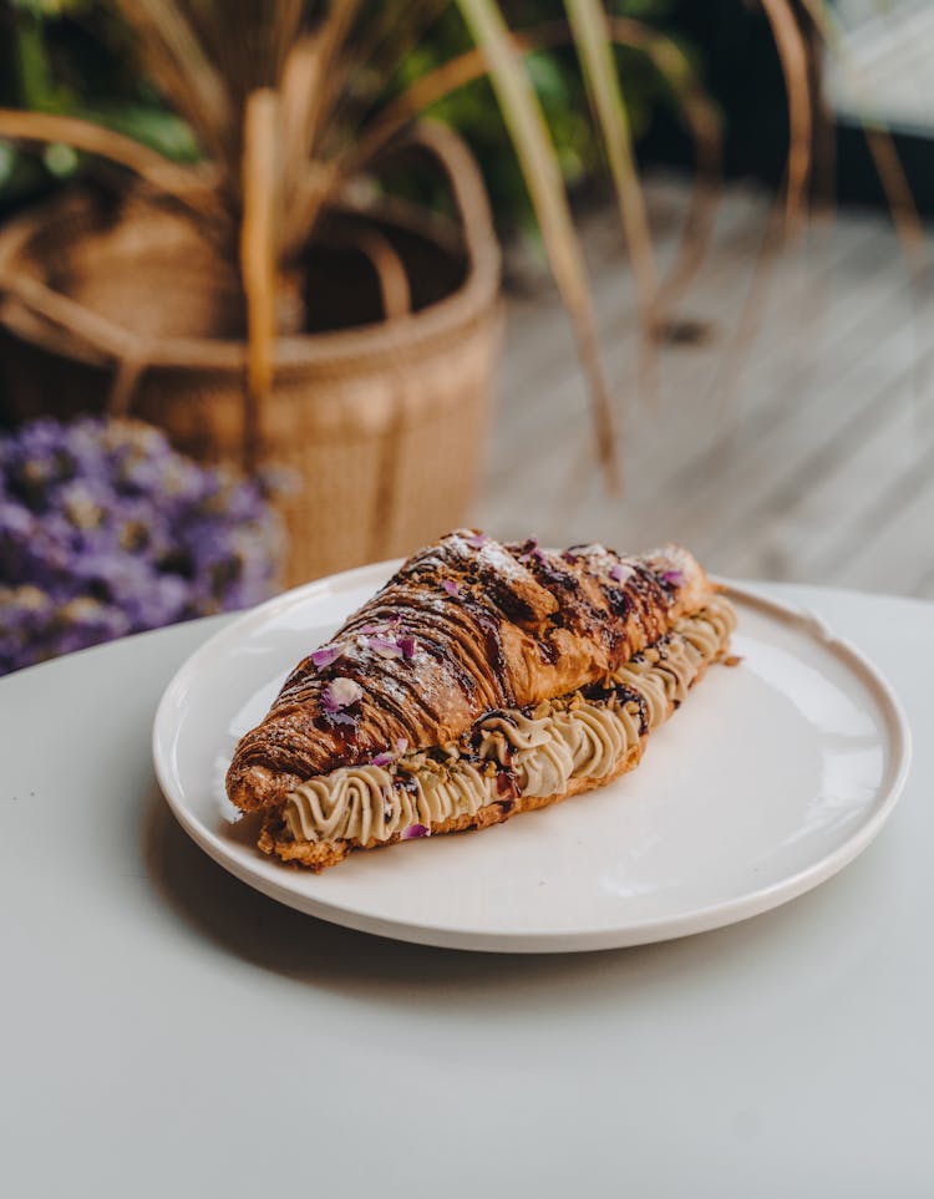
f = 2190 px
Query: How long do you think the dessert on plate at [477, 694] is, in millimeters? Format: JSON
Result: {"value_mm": 154}
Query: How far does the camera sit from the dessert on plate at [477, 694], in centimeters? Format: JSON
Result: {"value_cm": 64}
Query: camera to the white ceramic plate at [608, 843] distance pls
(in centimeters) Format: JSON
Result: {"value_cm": 62}
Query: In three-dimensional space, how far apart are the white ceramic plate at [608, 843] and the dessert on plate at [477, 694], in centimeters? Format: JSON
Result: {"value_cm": 6}
